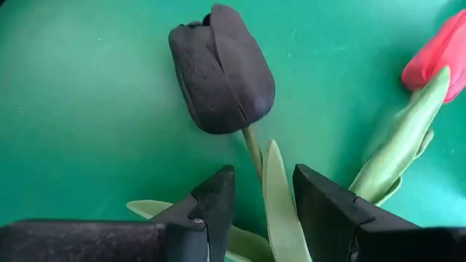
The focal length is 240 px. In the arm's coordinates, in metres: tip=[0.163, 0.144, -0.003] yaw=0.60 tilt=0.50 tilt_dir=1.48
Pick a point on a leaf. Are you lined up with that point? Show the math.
Leaf: at (287, 239)
Spot straight below the gripper: (257, 174)
Error right in the image ≈ 0.005 m
Error up in the image ≈ -0.024 m
Image right, in the arm's axes = (cos(yaw), sin(yaw)) = (cos(0.60), sin(0.60)) = (0.825, 0.565)
Image up, in the arm's axes = (-sin(yaw), cos(yaw)) = (-0.565, 0.825)
Move = error right * image right + error up * image up = 0.005 * (0.825, 0.565) + (-0.024) * (-0.565, 0.825) = (0.018, -0.017) m
Target = tip + move = (0.163, 0.144) + (0.018, -0.017) = (0.181, 0.127) m
Distance to move = sqrt(0.018^2 + (-0.017)^2) = 0.025 m
Lined up (within 0.02 m)? 0.025 >= 0.02, so no
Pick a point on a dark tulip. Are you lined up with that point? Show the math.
Dark tulip: at (226, 78)
Spot straight below the gripper: (257, 174)
Error right in the image ≈ -0.021 m
Error up in the image ≈ 0.038 m
Image right, in the arm's axes = (cos(yaw), sin(yaw)) = (cos(0.60), sin(0.60)) = (0.825, 0.565)
Image up, in the arm's axes = (-sin(yaw), cos(yaw)) = (-0.565, 0.825)
Move = error right * image right + error up * image up = -0.021 * (0.825, 0.565) + 0.038 * (-0.565, 0.825) = (-0.039, 0.019) m
Target = tip + move = (0.163, 0.144) + (-0.039, 0.019) = (0.124, 0.163) m
Distance to move = sqrt((-0.039)^2 + 0.019^2) = 0.043 m
Lined up (within 0.02 m)? 0.043 >= 0.02, so no
